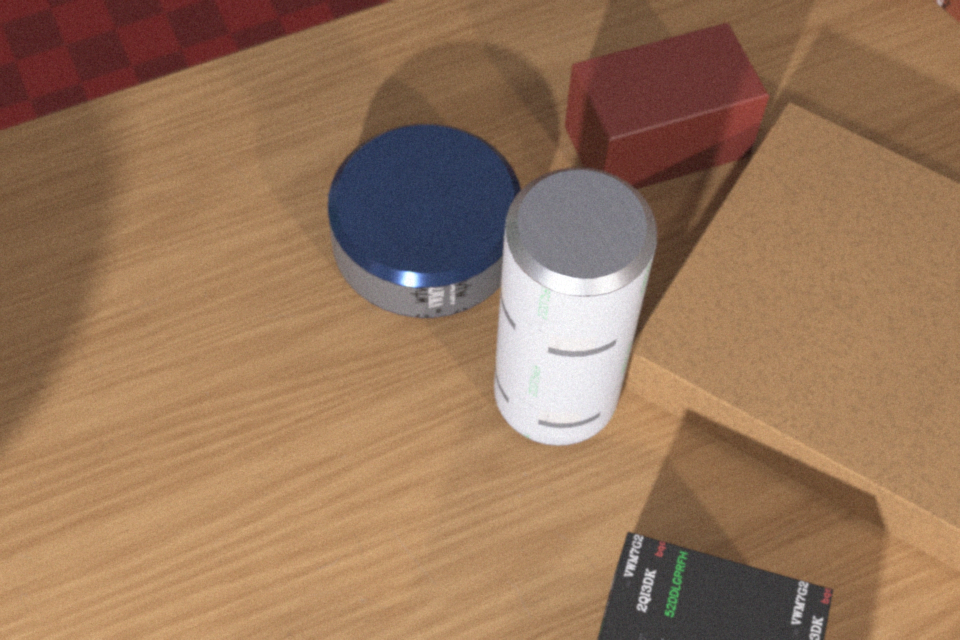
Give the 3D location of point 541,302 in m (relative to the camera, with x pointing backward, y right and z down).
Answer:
(-0.505, 0.021, -0.006)

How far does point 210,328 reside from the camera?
0.631 meters

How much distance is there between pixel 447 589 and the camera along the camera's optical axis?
0.577 meters

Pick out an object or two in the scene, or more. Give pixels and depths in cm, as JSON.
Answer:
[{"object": "block", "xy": [666, 107], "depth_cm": 63.5}]

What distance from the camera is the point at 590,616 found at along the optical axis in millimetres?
573

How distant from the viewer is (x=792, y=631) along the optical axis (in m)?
0.517

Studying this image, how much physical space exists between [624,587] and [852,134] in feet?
0.814

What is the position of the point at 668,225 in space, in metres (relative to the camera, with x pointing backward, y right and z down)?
(-0.662, 0.086, -0.043)

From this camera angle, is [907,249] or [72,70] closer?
[907,249]

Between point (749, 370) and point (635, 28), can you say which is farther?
point (635, 28)

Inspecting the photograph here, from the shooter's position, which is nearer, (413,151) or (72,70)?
(413,151)

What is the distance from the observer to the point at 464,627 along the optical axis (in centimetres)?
56.9

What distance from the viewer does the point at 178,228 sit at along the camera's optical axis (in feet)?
2.151

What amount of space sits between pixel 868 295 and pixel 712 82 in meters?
0.117

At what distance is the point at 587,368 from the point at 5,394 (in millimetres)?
252

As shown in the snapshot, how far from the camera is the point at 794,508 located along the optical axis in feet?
1.958

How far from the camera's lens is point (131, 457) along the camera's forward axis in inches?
23.66

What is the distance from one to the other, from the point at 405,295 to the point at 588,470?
10.7 centimetres
